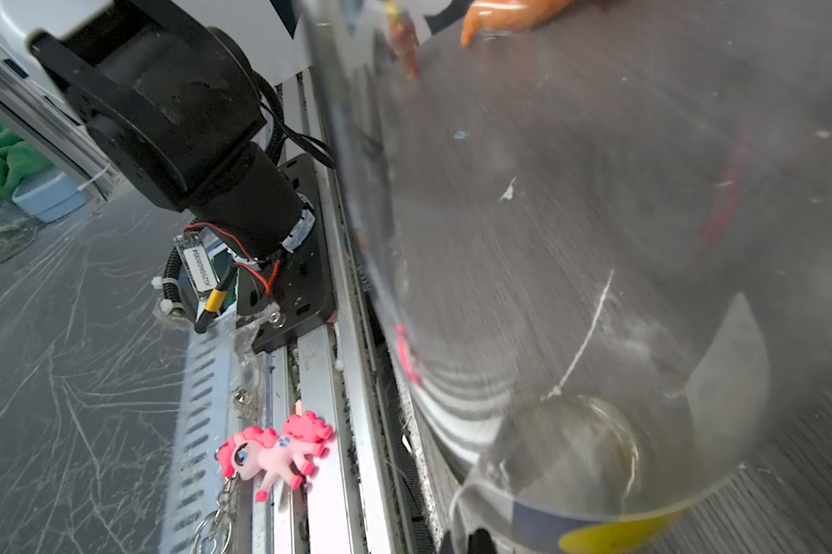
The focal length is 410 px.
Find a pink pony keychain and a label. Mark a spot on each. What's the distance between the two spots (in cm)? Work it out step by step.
Pink pony keychain: pixel (254, 452), depth ≈ 21.1 cm
Label: pixel (201, 271), depth ≈ 30.3 cm
Offset across the image ≈ 13.0 cm
Depth offset = 30.3 - 21.1 = 9.2 cm
Total distance = sqrt(offset across the image^2 + depth offset^2) = sqrt(13.0^2 + 9.2^2) = 15.9 cm
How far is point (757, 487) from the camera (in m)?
0.15
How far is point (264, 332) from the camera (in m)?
0.27
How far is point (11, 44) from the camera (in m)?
0.20
